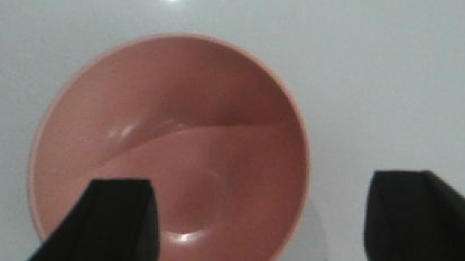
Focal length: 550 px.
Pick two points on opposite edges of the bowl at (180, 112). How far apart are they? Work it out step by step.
Actual size ≈ 13.5 cm
Edge pixels: (63, 86), (284, 246)
Size in the image = sqrt((284 - 63)^2 + (246 - 86)^2) = 273 px
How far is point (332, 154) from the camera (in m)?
0.333
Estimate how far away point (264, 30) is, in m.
0.366
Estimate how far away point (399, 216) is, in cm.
9.6
